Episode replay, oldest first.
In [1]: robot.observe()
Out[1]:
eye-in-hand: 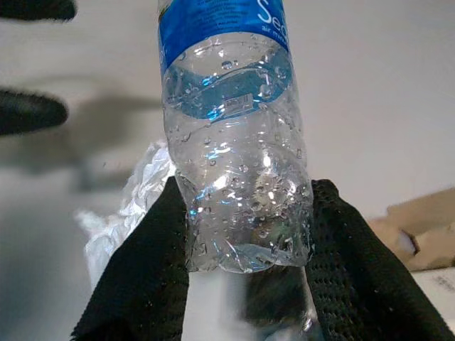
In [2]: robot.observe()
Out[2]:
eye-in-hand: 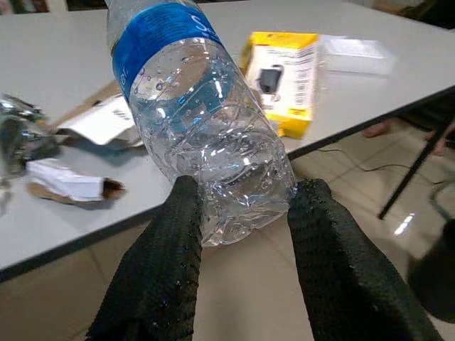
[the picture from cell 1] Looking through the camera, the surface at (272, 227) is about 0.078 m away.
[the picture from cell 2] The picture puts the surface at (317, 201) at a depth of 0.085 m.
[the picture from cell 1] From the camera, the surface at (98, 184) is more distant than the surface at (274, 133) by 0.141 m.
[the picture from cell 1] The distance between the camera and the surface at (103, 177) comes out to 0.231 m.
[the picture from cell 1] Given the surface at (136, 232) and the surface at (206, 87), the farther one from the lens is the surface at (206, 87).
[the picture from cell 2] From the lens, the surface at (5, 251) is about 0.213 m away.
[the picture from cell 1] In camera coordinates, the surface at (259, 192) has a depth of 0.079 m.
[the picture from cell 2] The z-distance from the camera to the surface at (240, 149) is 0.102 m.
